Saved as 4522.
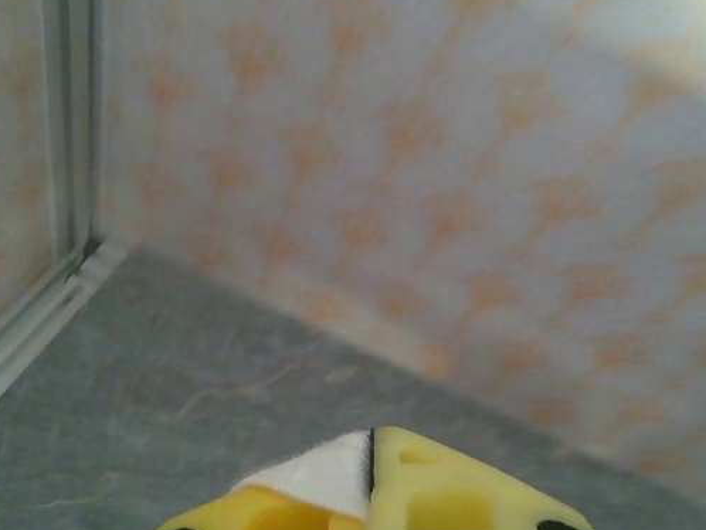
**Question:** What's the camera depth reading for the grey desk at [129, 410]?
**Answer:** roughly 518 mm

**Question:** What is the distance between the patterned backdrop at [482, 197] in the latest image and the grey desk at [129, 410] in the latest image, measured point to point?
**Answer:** roughly 374 mm

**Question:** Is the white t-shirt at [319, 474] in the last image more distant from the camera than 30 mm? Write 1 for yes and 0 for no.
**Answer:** 1

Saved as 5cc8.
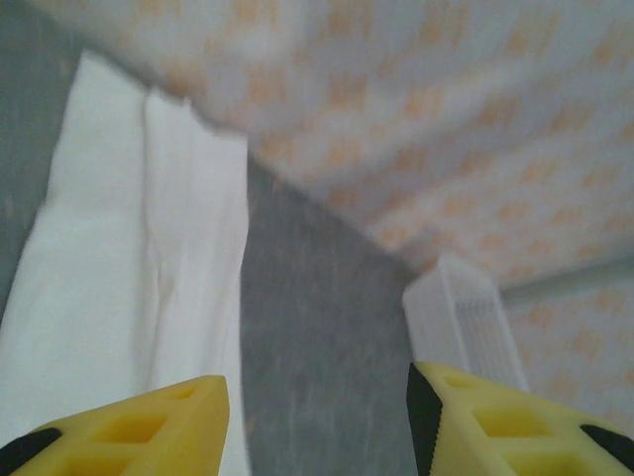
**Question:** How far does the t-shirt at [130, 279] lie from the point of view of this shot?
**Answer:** roughly 352 mm

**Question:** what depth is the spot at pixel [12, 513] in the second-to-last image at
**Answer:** roughly 438 mm

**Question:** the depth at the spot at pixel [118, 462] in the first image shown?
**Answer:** roughly 486 mm

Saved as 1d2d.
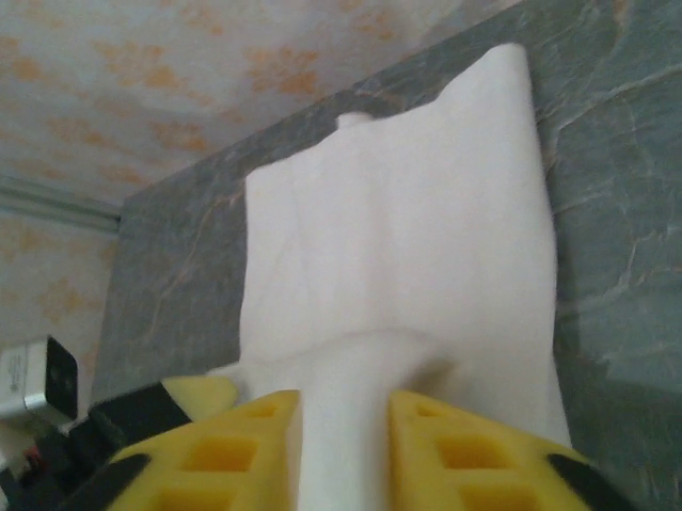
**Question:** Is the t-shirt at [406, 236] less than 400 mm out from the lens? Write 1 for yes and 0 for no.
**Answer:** 1

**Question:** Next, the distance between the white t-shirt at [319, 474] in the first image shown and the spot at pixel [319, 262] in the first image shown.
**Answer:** roughly 510 mm

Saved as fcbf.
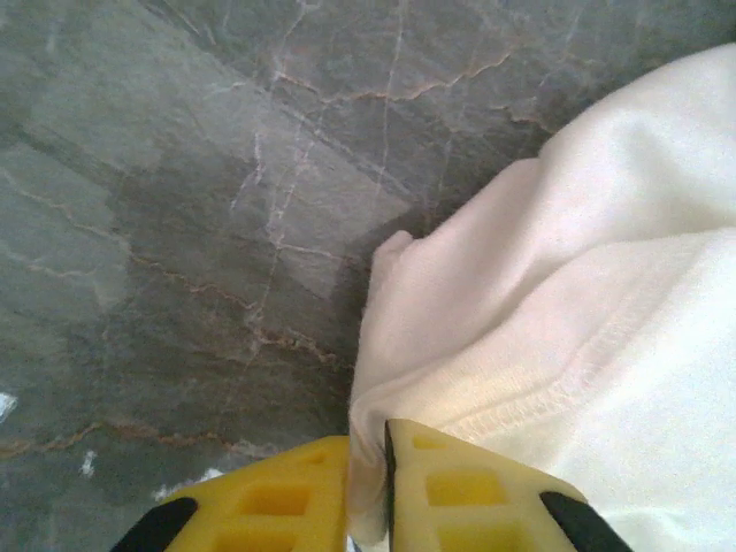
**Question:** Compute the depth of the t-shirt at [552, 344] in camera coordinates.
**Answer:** roughly 93 mm

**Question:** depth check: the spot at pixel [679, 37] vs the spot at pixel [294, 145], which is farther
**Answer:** the spot at pixel [679, 37]

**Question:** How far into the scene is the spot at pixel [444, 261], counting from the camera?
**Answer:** roughly 97 mm

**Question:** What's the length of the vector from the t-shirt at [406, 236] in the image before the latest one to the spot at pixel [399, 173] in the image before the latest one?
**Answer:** roughly 36 mm

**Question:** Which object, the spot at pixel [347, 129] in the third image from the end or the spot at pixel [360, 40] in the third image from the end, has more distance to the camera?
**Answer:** the spot at pixel [347, 129] in the third image from the end

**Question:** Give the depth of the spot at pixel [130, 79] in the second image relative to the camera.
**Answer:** roughly 430 mm

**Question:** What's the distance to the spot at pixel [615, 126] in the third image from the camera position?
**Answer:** roughly 158 mm

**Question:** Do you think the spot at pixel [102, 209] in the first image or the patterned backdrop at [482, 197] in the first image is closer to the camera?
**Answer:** the patterned backdrop at [482, 197] in the first image

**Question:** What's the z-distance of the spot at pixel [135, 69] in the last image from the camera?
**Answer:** roughly 86 mm

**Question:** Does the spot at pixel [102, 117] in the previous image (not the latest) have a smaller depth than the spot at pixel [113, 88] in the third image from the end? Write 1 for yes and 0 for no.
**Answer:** 1

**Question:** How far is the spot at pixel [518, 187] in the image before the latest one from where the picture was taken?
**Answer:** roughly 178 mm

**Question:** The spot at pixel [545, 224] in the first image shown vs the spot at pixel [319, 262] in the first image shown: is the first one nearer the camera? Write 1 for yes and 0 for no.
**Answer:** 1

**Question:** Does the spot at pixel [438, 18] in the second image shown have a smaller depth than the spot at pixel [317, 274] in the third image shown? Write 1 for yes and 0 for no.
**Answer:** 0

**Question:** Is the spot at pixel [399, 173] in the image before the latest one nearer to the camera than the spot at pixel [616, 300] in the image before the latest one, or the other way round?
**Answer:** the spot at pixel [616, 300] in the image before the latest one

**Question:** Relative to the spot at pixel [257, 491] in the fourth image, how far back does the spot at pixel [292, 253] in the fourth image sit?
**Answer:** roughly 30 mm

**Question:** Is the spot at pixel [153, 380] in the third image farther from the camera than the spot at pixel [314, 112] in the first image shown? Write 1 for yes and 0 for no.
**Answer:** 0

